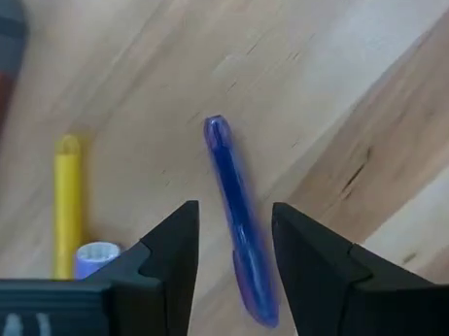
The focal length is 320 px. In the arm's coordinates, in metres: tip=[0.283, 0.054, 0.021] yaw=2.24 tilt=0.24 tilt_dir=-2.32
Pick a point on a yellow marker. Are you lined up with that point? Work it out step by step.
Yellow marker: at (69, 205)
Spot straight below the gripper: (239, 209)
Error right in the image ~ -0.071 m
Error up in the image ~ 0.001 m
Image right, in the arm's axes = (cos(yaw), sin(yaw)) = (cos(2.24), sin(2.24)) = (-0.620, 0.784)
Image up, in the arm's axes = (-sin(yaw), cos(yaw)) = (-0.784, -0.620)
Move = error right * image right + error up * image up = -0.071 * (-0.620, 0.784) + 0.001 * (-0.784, -0.620) = (0.043, -0.056) m
New position = tip + move = (0.283, 0.054) + (0.043, -0.056) = (0.326, -0.002) m
Distance to move = sqrt(0.043**2 + (-0.056)**2) = 0.071 m
Lined up (within 0.02 m)? 0.071 >= 0.02, so no
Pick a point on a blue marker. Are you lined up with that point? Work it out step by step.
Blue marker: at (238, 219)
Spot straight below the gripper: (239, 209)
Error right in the image ~ 0.000 m
Error up in the image ~ -0.004 m
Image right, in the arm's axes = (cos(yaw), sin(yaw)) = (cos(2.24), sin(2.24)) = (-0.620, 0.784)
Image up, in the arm's axes = (-sin(yaw), cos(yaw)) = (-0.784, -0.620)
Move = error right * image right + error up * image up = 0.000 * (-0.620, 0.784) + (-0.004) * (-0.784, -0.620) = (0.003, 0.002) m
New position = tip + move = (0.283, 0.054) + (0.003, 0.002) = (0.286, 0.056) m
Distance to move = sqrt(0.003**2 + 0.002**2) = 0.004 m
Lined up (within 0.02 m)? 0.004 < 0.02, so yes
